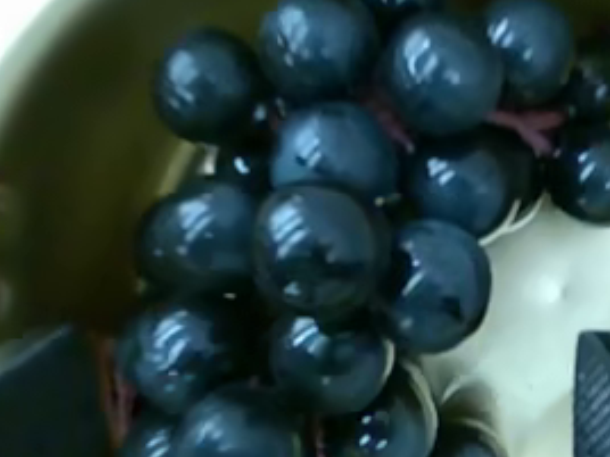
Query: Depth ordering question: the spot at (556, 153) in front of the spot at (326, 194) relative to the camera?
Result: No
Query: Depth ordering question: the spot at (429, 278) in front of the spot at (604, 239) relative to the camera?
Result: Yes
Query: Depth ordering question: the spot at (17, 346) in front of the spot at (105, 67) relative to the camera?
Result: Yes
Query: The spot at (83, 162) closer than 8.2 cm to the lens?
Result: No
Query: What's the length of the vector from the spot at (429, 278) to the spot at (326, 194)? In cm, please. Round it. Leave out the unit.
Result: 2
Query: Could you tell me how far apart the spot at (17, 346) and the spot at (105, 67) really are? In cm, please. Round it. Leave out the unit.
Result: 7
